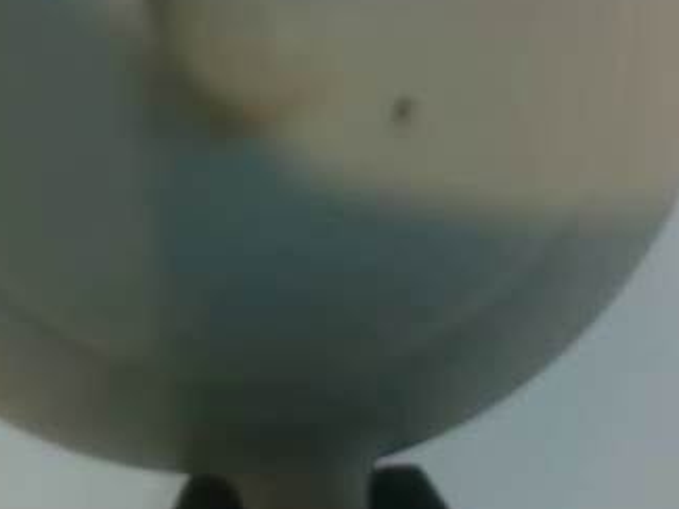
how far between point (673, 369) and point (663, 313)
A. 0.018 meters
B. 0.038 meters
A
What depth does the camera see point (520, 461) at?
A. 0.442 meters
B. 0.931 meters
A
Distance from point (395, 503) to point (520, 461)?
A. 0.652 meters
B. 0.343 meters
B
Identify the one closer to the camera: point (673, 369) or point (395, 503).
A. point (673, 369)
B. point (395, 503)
B
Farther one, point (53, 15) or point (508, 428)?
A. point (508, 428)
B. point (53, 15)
A
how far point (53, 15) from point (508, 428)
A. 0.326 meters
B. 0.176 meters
A
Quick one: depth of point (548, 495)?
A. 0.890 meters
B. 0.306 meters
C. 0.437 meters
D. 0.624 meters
C
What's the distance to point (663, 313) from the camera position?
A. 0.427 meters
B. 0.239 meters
A
